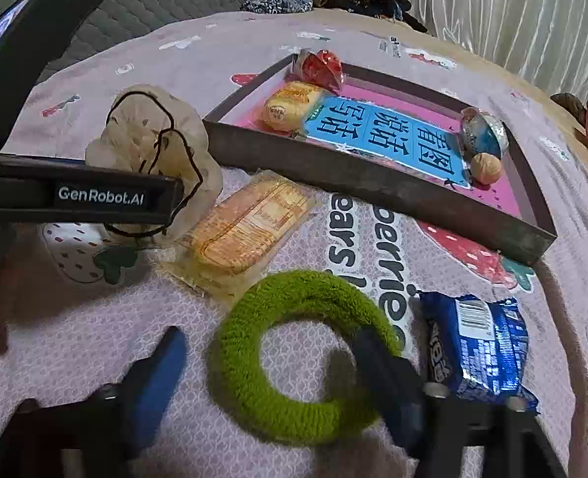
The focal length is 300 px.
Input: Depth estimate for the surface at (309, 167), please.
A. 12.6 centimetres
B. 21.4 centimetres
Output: B
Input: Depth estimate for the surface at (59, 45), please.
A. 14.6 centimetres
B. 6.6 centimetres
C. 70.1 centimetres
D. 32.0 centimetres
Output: B
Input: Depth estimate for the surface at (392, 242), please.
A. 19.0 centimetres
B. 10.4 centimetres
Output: A
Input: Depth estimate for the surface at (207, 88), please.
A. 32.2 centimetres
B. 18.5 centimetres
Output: A
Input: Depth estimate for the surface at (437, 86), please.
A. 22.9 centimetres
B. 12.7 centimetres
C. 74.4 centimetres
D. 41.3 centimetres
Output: D
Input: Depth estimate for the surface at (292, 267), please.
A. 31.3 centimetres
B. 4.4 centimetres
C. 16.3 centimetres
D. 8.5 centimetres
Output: C
